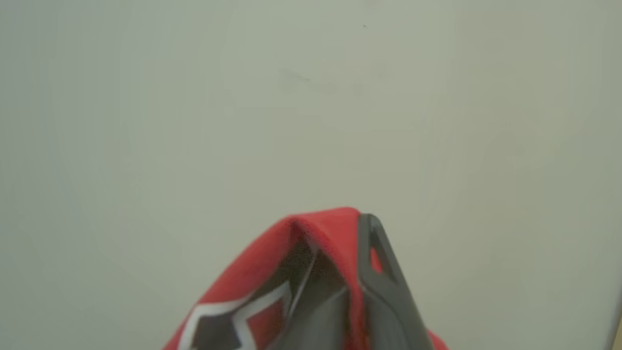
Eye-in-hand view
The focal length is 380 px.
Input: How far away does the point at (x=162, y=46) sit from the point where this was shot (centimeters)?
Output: 49.5 centimeters
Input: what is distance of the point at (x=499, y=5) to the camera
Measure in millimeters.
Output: 568 millimeters
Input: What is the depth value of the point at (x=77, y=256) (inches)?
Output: 19.6 inches
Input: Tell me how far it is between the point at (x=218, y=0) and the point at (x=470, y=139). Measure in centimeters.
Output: 40.9 centimeters
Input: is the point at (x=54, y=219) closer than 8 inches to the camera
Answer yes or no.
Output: no
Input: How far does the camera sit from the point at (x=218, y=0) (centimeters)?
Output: 50.0 centimeters
